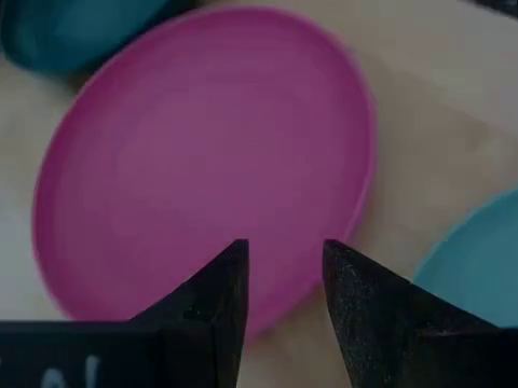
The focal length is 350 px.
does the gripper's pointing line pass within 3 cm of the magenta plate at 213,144 No.
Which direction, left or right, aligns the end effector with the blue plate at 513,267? Right.
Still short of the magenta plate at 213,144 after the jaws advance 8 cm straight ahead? Yes.
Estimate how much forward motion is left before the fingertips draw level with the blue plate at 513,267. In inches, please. 1.0 in.
